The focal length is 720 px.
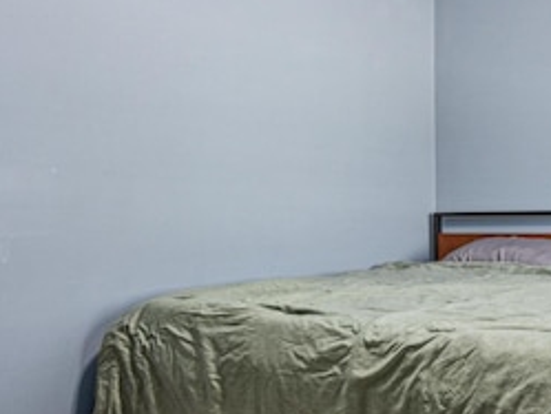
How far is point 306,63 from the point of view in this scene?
3309 mm

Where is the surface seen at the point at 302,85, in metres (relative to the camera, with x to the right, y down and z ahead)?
(0.13, -0.55, 3.28)

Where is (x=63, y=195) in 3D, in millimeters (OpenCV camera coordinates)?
(-677, -33, 2447)

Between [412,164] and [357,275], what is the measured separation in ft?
3.54

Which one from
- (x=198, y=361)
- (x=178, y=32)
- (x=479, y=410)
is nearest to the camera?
(x=479, y=410)

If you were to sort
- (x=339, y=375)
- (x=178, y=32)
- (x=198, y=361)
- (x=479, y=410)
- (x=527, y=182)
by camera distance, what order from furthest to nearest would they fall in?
(x=527, y=182), (x=178, y=32), (x=198, y=361), (x=339, y=375), (x=479, y=410)

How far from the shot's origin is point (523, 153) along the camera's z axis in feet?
11.9

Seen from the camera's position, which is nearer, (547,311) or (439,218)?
(547,311)

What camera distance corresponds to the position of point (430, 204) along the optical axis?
13.2 ft

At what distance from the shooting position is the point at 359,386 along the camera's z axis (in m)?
1.63

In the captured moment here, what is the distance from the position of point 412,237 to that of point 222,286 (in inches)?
61.5

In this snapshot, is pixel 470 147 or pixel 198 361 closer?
pixel 198 361

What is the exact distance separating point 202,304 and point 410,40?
2328mm

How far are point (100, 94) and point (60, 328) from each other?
798 mm

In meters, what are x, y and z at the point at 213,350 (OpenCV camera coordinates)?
(-0.17, 0.40, 2.04)

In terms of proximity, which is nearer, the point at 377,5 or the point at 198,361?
the point at 198,361

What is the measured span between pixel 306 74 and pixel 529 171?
129 cm

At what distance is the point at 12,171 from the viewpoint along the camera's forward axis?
2335 millimetres

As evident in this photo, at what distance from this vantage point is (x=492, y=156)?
377 centimetres

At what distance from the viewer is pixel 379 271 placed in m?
3.23

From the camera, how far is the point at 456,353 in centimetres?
148

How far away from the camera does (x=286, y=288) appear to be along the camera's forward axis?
2.46 meters

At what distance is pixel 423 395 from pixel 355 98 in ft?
7.43
